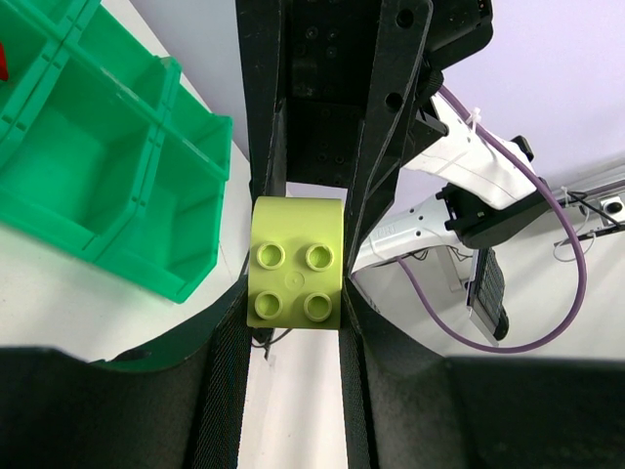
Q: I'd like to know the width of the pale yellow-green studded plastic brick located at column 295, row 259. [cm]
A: 3.1 cm
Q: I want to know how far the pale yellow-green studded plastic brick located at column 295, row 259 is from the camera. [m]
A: 0.126 m
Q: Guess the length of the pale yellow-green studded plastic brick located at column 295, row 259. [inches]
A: 1.7 in
